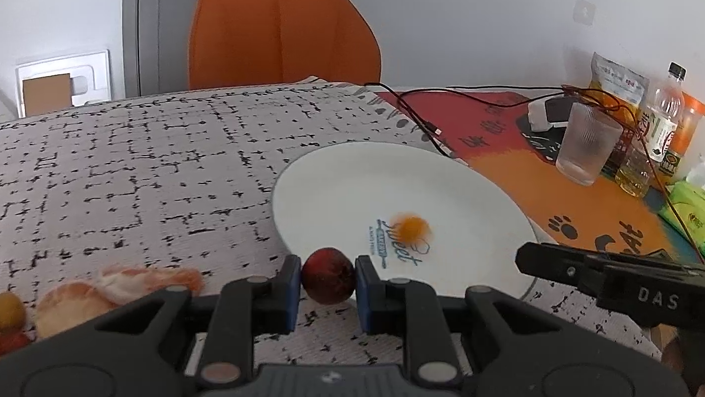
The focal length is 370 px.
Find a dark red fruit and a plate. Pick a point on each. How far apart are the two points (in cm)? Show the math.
Dark red fruit: at (329, 274), depth: about 13.4 cm
Plate: at (340, 197), depth: about 30.8 cm
Gap across the image: about 2.0 cm
Depth gap = 30.8 - 13.4 = 17.4 cm
Straight-line distance = sqrt(gap across the image^2 + depth gap^2) = sqrt(2.0^2 + 17.4^2) = 17.5 cm
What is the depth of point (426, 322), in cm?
7.8
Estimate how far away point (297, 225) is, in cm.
25.1
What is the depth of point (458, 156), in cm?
45.6
